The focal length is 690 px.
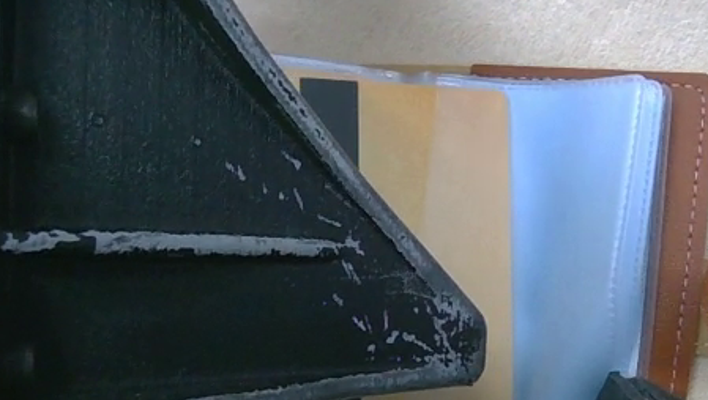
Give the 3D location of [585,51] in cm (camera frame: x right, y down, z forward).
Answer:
(5.6, -3.6, 16.2)

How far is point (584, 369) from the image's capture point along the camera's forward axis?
145 mm

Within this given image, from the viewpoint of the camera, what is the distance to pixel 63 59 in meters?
0.093

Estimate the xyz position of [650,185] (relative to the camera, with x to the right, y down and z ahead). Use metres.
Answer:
(0.064, -0.003, 0.142)

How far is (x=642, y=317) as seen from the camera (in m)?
0.142

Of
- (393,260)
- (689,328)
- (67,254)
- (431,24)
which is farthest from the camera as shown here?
(431,24)

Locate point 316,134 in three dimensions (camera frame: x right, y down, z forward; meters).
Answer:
(-0.005, -0.010, 0.106)

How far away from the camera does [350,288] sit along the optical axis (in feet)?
0.360

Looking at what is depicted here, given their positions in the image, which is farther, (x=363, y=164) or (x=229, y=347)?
(x=363, y=164)

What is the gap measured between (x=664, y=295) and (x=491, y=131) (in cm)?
5.4

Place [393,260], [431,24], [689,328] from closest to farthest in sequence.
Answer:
[393,260] → [689,328] → [431,24]

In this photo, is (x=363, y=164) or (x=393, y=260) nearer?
(x=393, y=260)

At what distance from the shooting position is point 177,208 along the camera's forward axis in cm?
9.8

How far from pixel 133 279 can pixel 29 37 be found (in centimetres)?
3.2

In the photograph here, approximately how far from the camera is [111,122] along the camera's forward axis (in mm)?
95

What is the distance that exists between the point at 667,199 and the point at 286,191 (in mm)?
91

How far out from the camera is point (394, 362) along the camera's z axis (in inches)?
4.42

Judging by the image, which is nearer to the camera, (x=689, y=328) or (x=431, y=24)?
(x=689, y=328)

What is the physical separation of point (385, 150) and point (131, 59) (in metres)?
0.072

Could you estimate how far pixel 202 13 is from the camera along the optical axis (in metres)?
0.098

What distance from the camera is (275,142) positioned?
0.345ft

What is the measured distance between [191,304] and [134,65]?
33 millimetres

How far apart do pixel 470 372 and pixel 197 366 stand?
4.8cm
